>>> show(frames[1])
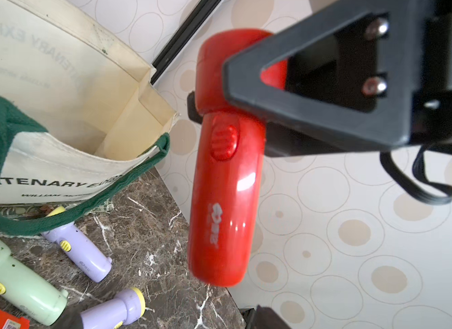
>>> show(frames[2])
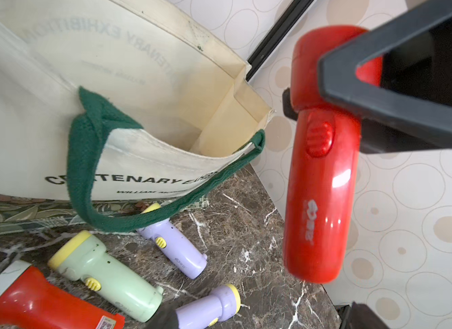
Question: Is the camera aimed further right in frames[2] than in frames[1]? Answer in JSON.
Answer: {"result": "no"}

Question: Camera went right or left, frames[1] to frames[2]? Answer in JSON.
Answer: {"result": "left"}

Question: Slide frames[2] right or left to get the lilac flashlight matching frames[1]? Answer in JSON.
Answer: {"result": "left"}

